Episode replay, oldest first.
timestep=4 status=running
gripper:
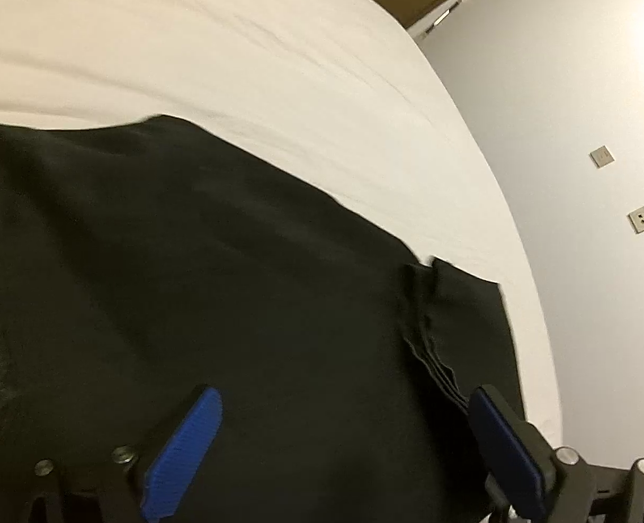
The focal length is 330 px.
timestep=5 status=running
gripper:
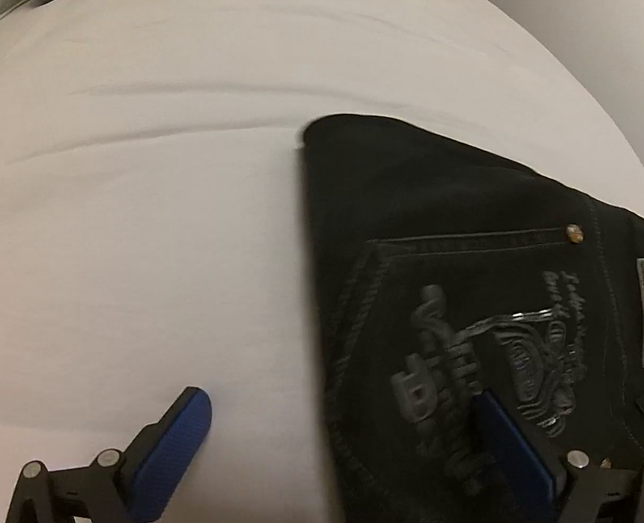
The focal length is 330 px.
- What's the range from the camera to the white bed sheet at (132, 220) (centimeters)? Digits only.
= 14.4
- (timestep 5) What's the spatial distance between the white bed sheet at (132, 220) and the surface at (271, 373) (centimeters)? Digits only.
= 10.2
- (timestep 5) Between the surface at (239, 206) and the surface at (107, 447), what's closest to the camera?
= surface at (107, 447)
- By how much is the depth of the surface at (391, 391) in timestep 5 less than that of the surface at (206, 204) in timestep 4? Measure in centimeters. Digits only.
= 4.8
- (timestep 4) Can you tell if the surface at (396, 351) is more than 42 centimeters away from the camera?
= No
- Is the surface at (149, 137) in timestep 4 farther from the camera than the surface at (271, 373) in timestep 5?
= Yes
